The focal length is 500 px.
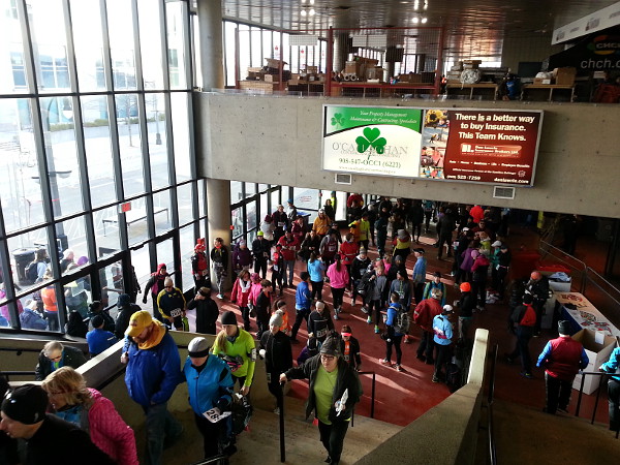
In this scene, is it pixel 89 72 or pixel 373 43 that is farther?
pixel 373 43

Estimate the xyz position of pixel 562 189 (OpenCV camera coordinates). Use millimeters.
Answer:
(4916, -834, 9633)

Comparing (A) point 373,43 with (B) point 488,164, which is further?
(A) point 373,43

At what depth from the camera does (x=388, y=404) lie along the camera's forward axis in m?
8.59

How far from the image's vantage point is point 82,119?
9.52 m

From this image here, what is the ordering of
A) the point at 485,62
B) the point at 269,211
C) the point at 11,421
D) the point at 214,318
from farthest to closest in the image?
the point at 485,62 > the point at 269,211 > the point at 214,318 > the point at 11,421

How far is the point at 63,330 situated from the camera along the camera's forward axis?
31.8ft

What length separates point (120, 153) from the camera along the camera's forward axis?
34.7ft

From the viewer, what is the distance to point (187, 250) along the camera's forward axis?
14.8 metres

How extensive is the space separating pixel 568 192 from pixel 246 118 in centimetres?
729

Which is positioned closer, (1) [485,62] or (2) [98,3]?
(2) [98,3]

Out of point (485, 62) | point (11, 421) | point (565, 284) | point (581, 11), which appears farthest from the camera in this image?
point (485, 62)

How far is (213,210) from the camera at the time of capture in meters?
13.4

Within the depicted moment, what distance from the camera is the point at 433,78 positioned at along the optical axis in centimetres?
1243

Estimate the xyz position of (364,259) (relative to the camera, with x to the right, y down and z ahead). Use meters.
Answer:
(1.37, 0.69, 12.52)

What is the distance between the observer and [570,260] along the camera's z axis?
16.2 m

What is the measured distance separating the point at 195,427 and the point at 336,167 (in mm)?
6921

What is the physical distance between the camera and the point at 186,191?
43.3 feet

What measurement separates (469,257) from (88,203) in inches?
349

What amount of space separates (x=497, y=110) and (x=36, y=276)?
924cm

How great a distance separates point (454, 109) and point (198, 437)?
303 inches

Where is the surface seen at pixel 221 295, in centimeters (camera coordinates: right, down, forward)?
(-242, 171, 1355)

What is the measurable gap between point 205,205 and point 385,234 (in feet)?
19.6
